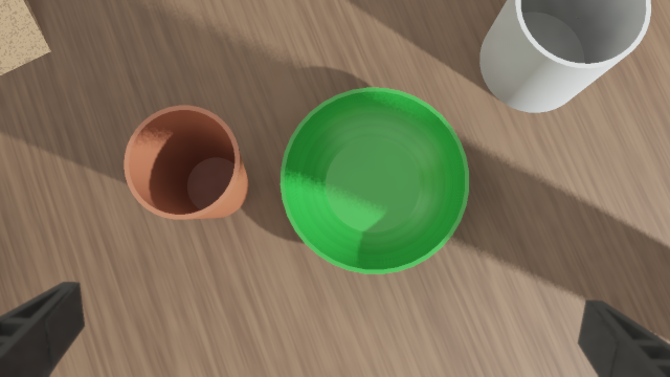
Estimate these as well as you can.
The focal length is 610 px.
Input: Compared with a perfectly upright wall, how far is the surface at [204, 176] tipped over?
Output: About 90°
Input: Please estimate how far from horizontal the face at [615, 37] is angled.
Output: About 90°
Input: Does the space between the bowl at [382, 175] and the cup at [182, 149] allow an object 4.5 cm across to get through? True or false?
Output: False
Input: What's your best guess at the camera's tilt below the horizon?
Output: About 82°
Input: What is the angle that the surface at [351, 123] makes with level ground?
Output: About 42°
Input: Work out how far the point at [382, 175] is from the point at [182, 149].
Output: About 15.1 cm
